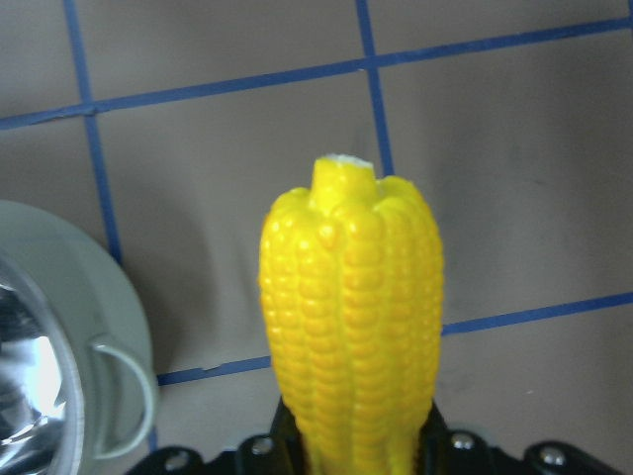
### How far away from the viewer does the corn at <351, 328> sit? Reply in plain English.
Its depth is about 10.3 cm.

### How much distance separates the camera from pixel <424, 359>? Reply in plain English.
Close to 11.5 cm.

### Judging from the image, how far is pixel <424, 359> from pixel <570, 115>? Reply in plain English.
Best guess: 36.7 cm.

